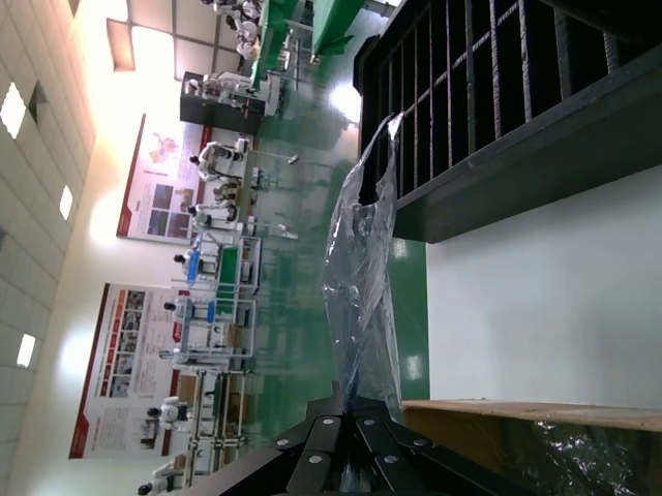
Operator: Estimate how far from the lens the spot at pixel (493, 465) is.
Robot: 1.5ft
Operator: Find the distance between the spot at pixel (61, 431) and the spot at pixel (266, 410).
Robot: 12.3ft
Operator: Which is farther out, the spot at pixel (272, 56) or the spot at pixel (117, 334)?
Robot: the spot at pixel (117, 334)
